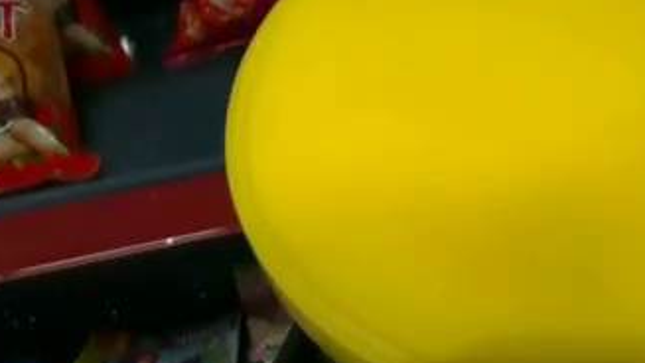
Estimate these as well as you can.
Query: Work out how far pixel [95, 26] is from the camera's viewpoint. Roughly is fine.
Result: I'd estimate 0.59 m.
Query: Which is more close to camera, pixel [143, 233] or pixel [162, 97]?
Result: Pixel [143, 233] sits closer.
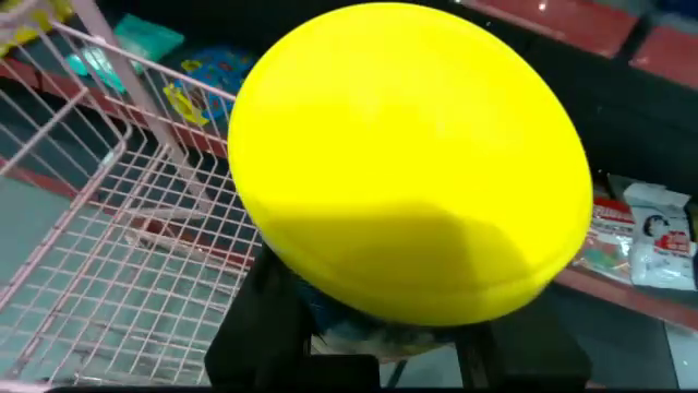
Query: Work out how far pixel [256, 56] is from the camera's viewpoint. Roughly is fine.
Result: I'd estimate 0.83 m.
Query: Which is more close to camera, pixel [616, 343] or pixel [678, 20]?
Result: Pixel [678, 20] sits closer.
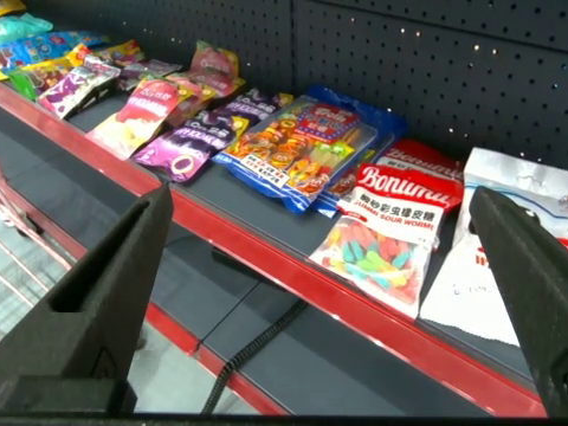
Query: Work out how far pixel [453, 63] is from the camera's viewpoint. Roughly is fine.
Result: I'd estimate 0.50 m.
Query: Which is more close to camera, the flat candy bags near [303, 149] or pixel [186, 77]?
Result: The flat candy bags near [303, 149] sits closer.
